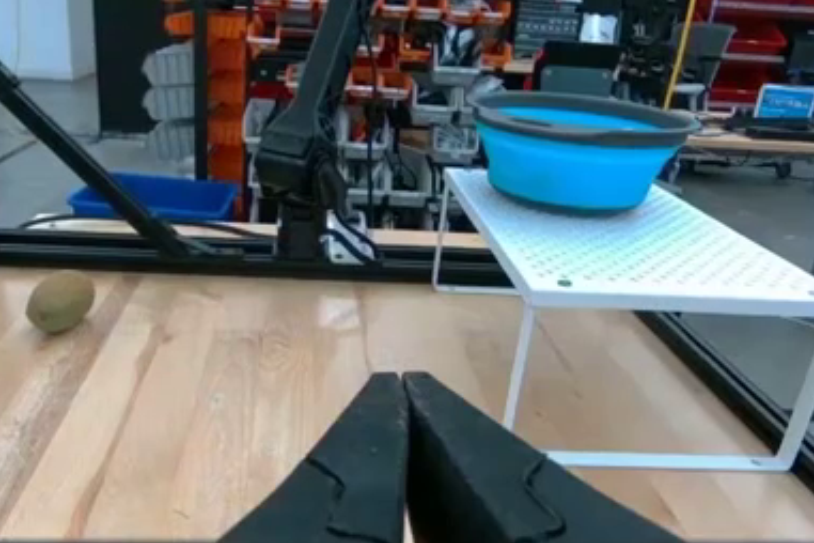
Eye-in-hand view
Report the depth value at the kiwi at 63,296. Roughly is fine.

Approximately 62 cm.

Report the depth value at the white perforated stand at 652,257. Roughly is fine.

Approximately 51 cm.

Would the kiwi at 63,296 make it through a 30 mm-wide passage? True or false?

False.

